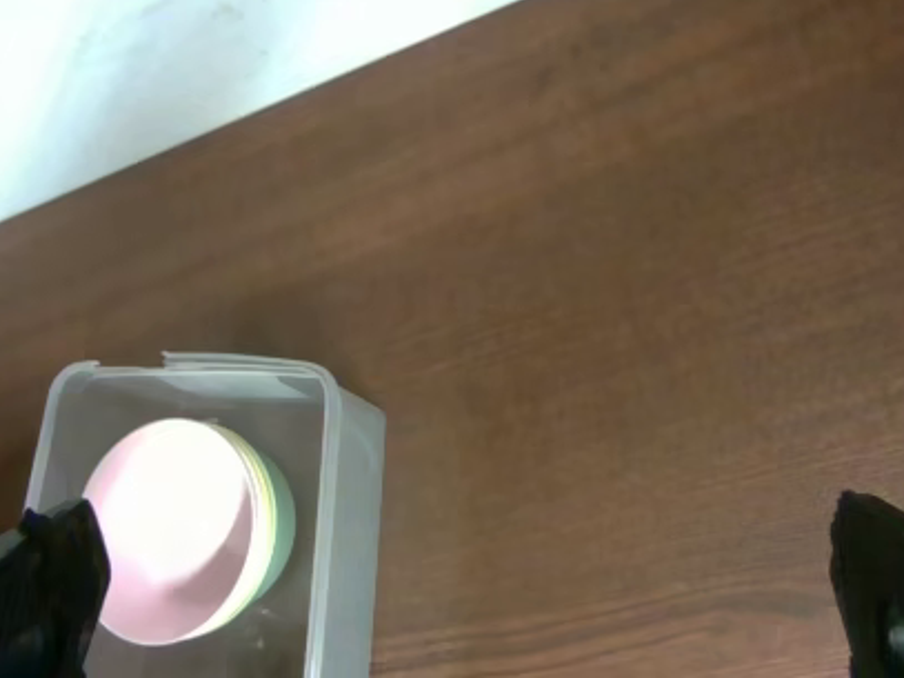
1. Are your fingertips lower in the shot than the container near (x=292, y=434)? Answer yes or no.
Yes
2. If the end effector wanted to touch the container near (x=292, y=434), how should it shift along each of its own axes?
Left: 10.6 centimetres, then down: 21.9 centimetres, then forward: 31.3 centimetres
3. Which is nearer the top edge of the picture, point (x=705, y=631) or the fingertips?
The fingertips
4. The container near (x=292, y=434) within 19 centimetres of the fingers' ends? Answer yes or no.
No
